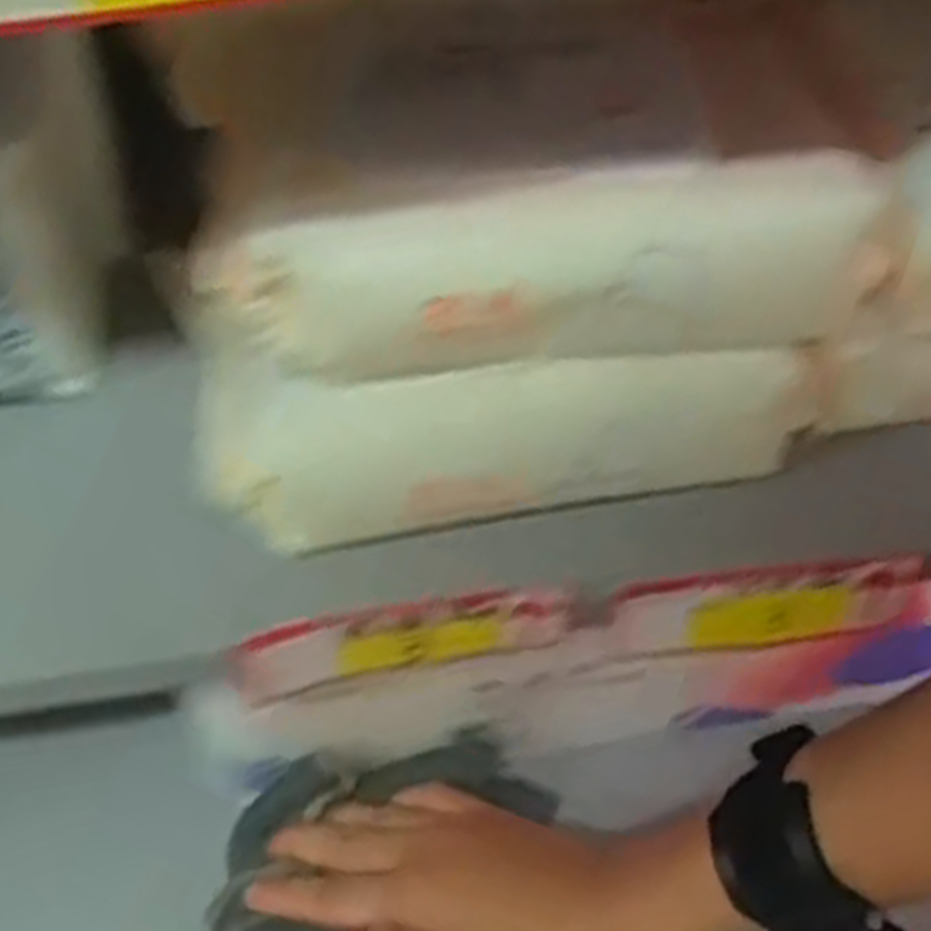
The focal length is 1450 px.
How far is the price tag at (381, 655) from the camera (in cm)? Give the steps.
Edges: (223, 675), (577, 603)
True size: about 10.1 cm
Apparent size = sqrt((577 - 223)^2 + (675 - 603)^2) = 361 px
Depth = focal length * true size / apparent size = 1450 * 10.1 / 361 = 40.6 cm
